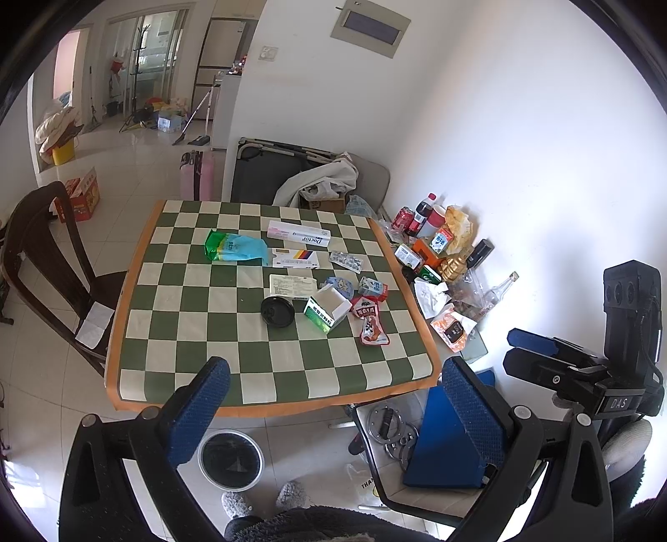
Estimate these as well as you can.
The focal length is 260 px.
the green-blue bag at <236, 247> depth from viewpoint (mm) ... 690
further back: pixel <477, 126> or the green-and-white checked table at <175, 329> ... pixel <477, 126>
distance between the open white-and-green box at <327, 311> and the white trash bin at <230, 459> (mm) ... 823
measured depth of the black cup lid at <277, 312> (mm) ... 638
